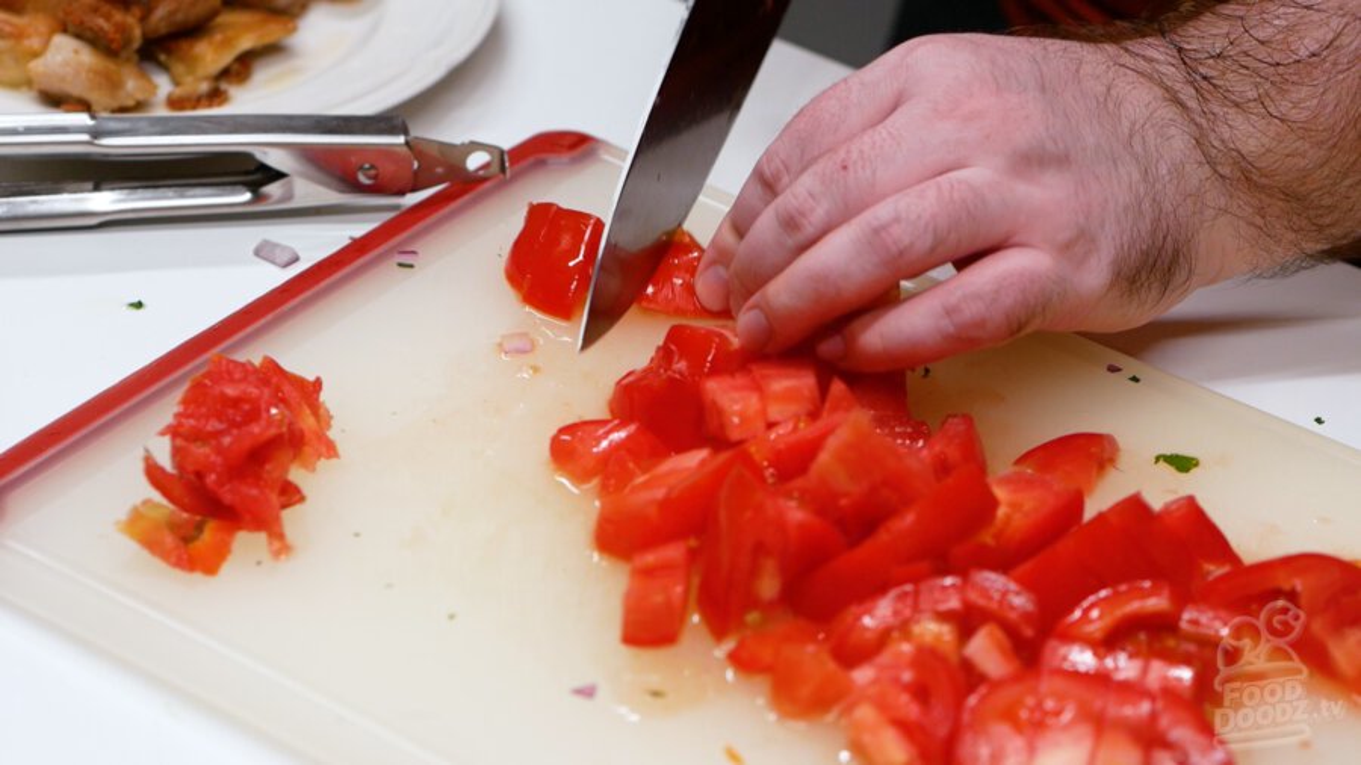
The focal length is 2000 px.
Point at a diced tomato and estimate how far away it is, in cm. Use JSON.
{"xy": [899, 545], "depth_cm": 39.3}
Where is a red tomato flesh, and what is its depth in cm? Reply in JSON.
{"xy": [554, 259], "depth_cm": 47.7}
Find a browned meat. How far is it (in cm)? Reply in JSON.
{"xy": [89, 76], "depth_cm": 52.1}
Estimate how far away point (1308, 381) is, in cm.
48.9
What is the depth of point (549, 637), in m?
0.401
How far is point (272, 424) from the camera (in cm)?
41.3
